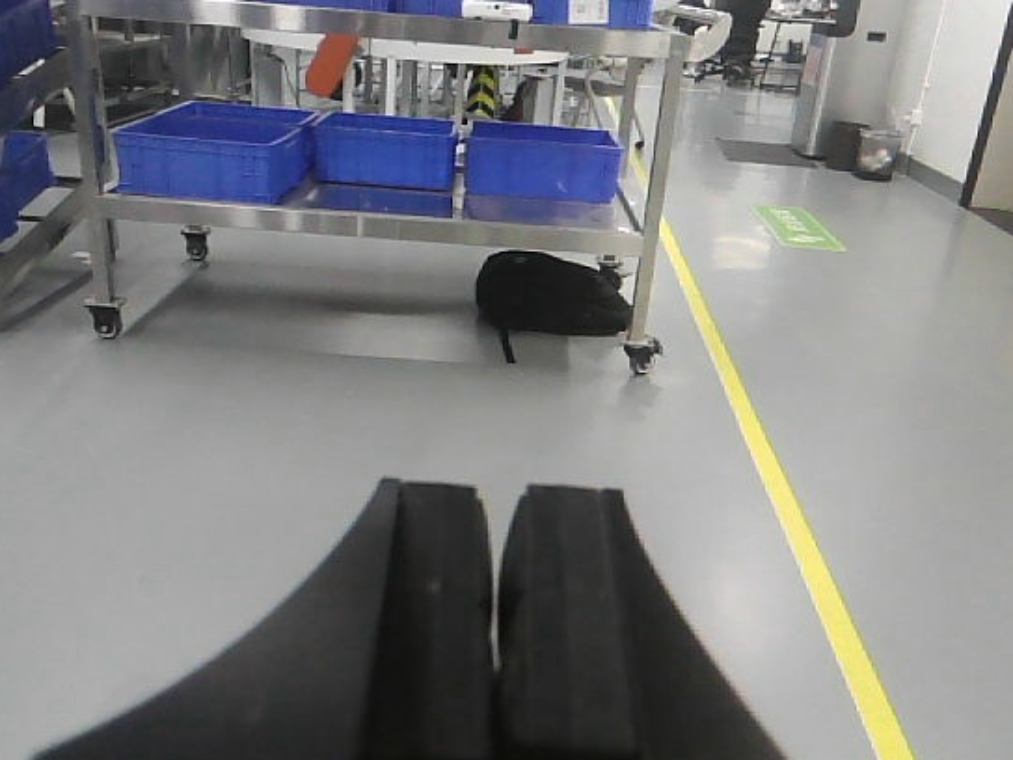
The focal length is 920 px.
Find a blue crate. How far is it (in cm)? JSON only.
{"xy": [198, 151], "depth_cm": 238.2}
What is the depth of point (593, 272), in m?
2.759
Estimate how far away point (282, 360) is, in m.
2.420
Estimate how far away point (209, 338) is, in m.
2.535
